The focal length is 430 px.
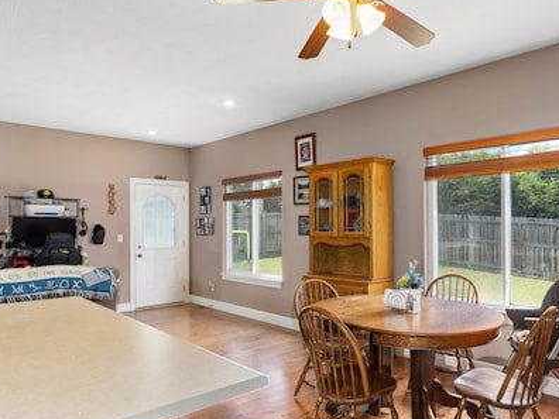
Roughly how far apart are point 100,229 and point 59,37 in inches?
142

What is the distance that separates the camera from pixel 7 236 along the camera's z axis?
19.0 ft

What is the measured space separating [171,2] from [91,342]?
6.82ft

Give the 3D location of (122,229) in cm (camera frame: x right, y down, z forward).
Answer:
(-225, 30, 665)

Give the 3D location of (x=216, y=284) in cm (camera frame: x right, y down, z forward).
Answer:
(-90, 113, 664)

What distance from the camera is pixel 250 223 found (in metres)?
6.20

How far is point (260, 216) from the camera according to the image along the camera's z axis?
19.8ft

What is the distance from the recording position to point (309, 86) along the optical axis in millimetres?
4116

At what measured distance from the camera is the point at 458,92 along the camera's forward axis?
3573 mm

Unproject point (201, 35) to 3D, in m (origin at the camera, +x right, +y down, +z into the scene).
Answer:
(-0.52, -1.21, 3.12)

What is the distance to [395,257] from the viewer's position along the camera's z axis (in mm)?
4069

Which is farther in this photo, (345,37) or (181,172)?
(181,172)

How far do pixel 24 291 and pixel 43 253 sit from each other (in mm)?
1751

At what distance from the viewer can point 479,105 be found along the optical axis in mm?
3415

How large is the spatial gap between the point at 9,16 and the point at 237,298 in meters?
4.22

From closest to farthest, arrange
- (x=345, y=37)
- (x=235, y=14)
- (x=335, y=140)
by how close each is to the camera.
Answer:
(x=345, y=37)
(x=235, y=14)
(x=335, y=140)

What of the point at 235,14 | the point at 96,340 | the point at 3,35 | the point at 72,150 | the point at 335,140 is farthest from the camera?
the point at 72,150

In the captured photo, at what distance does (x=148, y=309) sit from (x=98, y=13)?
15.8 feet

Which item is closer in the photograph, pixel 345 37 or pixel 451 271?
pixel 345 37

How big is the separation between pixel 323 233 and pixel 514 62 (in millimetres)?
2318

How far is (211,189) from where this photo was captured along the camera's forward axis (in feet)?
22.4

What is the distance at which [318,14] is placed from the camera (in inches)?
107

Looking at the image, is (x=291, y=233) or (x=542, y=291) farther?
(x=291, y=233)
